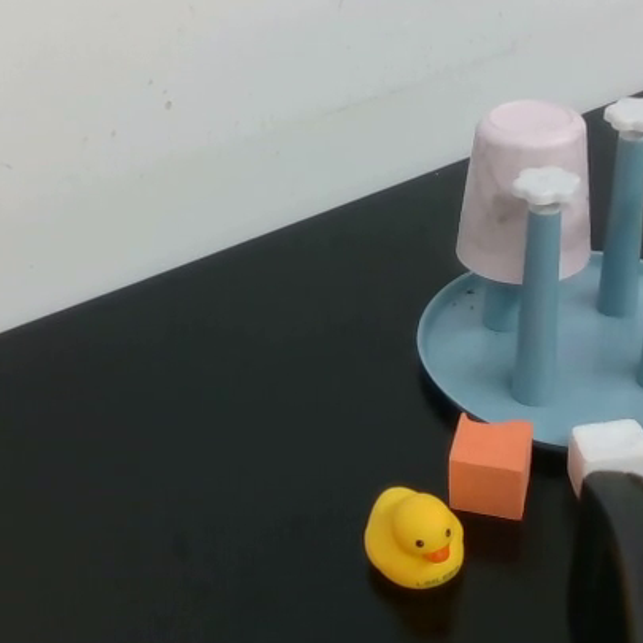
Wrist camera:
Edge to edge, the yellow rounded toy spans 4.4 cm.
